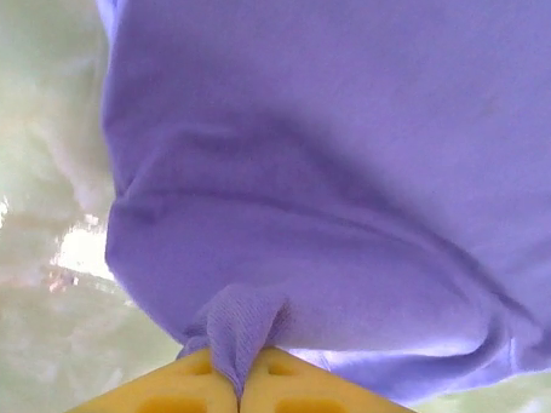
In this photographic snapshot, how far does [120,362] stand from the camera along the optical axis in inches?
7.31

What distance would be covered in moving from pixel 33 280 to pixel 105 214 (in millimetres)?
37

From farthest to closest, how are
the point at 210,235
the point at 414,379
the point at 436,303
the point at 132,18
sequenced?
the point at 414,379 → the point at 436,303 → the point at 210,235 → the point at 132,18

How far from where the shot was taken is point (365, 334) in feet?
0.550

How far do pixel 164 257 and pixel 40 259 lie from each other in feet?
0.155

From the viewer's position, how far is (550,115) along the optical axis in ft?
0.614

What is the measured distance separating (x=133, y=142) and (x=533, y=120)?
0.488 ft

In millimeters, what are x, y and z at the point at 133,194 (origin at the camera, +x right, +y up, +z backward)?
(-49, 4, -160)

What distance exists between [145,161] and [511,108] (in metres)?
0.136

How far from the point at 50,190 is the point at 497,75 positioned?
16.6 centimetres

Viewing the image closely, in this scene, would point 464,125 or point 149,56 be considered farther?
point 464,125

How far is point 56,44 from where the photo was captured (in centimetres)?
14.5

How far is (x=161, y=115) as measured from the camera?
0.158 meters

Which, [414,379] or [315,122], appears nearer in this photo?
[315,122]

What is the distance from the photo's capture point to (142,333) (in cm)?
18.4

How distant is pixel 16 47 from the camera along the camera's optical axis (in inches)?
5.60

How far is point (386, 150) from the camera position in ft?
0.584

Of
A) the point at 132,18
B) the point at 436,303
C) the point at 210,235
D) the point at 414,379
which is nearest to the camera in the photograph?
the point at 132,18

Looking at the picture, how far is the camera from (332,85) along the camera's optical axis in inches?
6.55

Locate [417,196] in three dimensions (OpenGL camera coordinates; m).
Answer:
(0.054, 0.004, -0.187)

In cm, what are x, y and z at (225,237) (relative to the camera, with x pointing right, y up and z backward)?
(-1.7, -1.1, -16.5)

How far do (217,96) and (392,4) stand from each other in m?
0.067

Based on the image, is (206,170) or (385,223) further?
(385,223)
